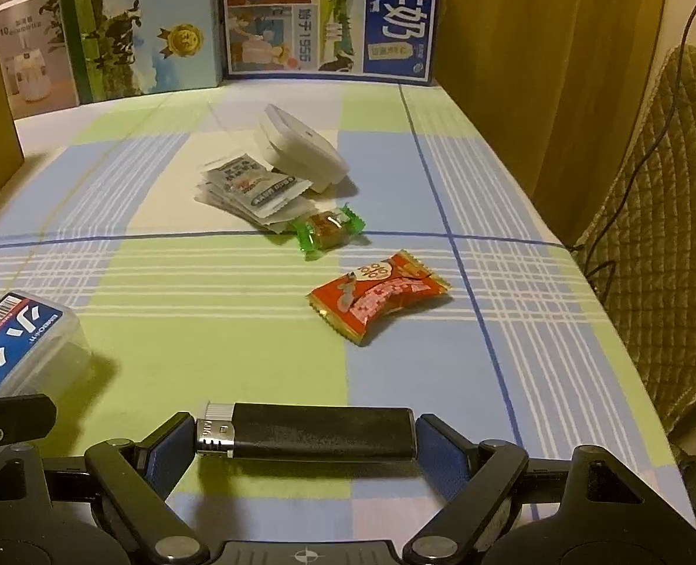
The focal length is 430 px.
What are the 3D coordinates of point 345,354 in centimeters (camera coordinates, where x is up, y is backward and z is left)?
(-3.4, -20.9, 0.1)

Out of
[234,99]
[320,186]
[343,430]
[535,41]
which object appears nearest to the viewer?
[343,430]

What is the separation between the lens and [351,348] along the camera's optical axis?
0.212 meters

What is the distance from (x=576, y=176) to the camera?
0.784m

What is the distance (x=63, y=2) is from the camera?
1.276ft

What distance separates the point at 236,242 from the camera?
0.891 feet

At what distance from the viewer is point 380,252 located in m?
0.271

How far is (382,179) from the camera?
0.341m

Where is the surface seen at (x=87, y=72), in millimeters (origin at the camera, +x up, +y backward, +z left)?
(294, -467, 341)

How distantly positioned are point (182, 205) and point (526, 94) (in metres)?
0.630

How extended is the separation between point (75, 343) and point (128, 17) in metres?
0.474

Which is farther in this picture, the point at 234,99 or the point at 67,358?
the point at 234,99

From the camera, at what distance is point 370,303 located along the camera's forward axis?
0.215m

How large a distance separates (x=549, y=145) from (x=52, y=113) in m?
0.830

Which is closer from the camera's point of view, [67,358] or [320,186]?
[67,358]

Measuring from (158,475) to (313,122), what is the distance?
39.4cm

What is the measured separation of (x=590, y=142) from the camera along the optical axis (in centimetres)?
73.6

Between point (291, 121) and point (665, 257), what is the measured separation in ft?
2.034

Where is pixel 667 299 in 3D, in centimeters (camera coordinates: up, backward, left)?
(-1.5, -56.5, -51.3)

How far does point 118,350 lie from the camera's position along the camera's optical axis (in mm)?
199

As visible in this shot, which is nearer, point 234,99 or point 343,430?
point 343,430

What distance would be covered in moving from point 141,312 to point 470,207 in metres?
0.239

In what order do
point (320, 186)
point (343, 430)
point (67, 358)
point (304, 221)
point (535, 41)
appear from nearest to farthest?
point (343, 430)
point (67, 358)
point (304, 221)
point (320, 186)
point (535, 41)
